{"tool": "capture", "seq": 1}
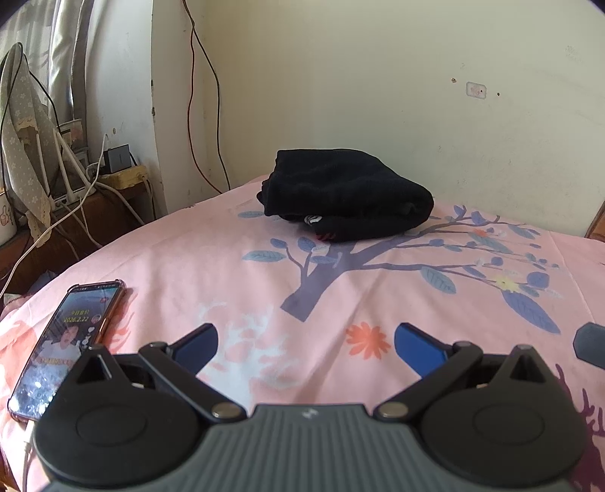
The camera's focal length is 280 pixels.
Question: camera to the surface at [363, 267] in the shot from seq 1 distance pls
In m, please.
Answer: 0.282 meters.

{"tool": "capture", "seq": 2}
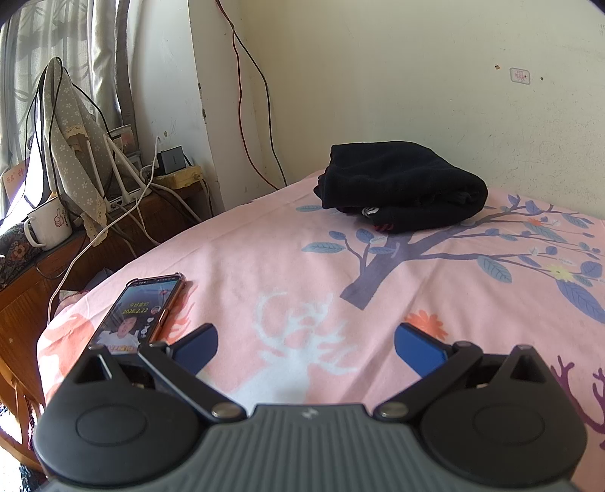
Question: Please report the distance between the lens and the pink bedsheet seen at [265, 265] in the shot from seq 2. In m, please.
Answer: 0.298 meters.

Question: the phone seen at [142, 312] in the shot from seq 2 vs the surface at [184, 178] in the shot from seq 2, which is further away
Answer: The surface at [184, 178] in the shot from seq 2.

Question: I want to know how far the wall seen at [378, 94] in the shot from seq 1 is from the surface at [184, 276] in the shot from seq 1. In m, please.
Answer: 0.398 meters.

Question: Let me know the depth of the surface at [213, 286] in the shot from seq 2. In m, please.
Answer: 0.276 meters.

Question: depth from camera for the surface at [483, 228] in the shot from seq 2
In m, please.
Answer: 0.299 meters.

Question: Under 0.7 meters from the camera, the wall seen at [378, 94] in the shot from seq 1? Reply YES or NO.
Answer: YES.

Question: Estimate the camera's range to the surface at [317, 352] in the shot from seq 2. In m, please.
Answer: 0.187 meters.

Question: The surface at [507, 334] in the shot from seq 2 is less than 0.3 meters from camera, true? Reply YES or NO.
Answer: YES.

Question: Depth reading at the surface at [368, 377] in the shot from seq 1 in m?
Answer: 0.167 meters.

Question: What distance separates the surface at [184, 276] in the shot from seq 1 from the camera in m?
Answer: 0.274 meters.

